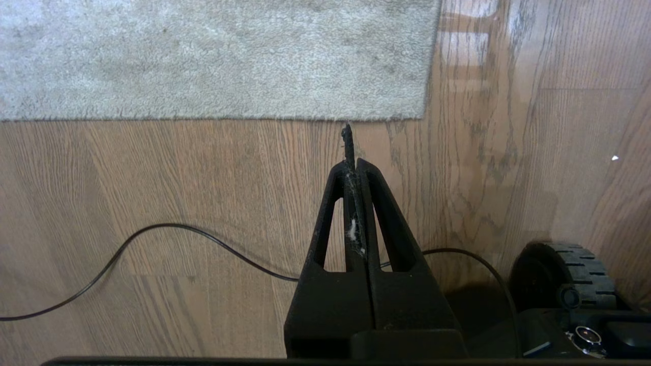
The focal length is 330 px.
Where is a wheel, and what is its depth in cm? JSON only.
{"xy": [555, 265], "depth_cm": 45.5}
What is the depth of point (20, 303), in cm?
62.4
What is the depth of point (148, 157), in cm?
48.7
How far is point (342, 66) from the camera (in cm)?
40.9
